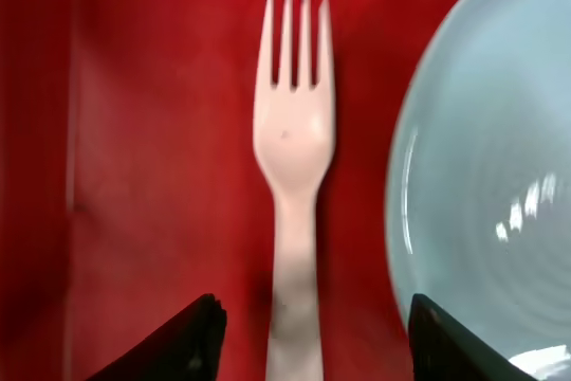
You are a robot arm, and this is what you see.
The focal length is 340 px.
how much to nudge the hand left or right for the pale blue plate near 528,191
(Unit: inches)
right 3.2 in
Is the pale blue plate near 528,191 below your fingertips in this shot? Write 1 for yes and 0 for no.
0
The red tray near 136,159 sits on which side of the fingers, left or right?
left
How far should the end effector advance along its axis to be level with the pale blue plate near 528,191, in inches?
approximately 1.8 in
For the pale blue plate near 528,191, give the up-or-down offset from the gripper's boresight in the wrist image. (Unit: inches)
up 0.6 in
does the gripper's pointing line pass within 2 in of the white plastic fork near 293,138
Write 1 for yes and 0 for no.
1
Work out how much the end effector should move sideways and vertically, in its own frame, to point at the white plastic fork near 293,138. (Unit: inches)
left 0.2 in, up 1.6 in
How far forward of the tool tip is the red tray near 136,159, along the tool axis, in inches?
approximately 1.2 in
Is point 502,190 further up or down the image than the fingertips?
up
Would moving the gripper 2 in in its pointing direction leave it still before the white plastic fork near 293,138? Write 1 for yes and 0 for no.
0
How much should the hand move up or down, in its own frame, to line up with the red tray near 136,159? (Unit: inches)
up 1.4 in
